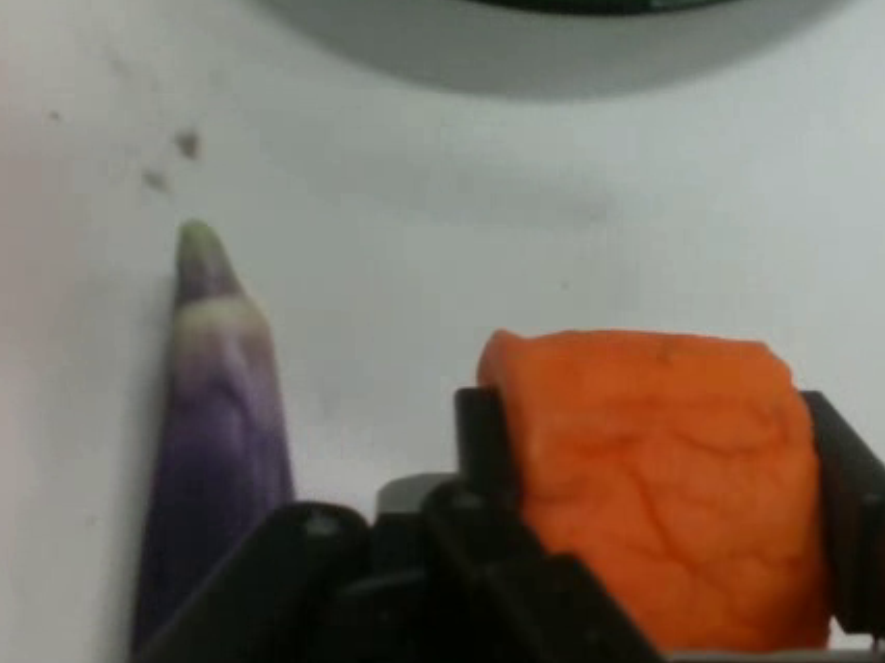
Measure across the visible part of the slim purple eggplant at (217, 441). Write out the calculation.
Actual size ≈ 2.6 cm
Endpoints: (161, 435), (287, 450)
Size in the image = √((287 − 161)² + (450 − 435)²) = 127 px
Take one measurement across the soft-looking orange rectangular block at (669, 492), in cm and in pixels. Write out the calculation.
Actual size ≈ 3.5 cm
Endpoints: (524, 492), (817, 492)
Size in the image = 817 − 524 = 293 px
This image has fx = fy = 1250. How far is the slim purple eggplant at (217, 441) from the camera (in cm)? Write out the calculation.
Distance from the camera = focal length × actual size ÷ size in the image = 1250 × 2.6 ÷ 127 = 25.6 cm
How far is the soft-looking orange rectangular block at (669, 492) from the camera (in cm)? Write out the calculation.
Distance from the camera = focal length × actual size ÷ size in the image = 1250 × 3.5 ÷ 293 = 14.9 cm
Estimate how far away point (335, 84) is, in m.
0.29
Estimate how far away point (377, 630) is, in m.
0.13
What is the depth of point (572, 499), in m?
0.15
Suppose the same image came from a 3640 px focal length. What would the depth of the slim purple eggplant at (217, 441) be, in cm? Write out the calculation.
Distance from the camera = focal length × actual size ÷ size in the image = 3640 × 2.6 ÷ 127 = 74.5 cm
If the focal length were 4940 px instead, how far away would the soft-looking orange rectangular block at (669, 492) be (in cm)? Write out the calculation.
Distance from the camera = focal length × actual size ÷ size in the image = 4940 × 3.5 ÷ 293 = 59.0 cm
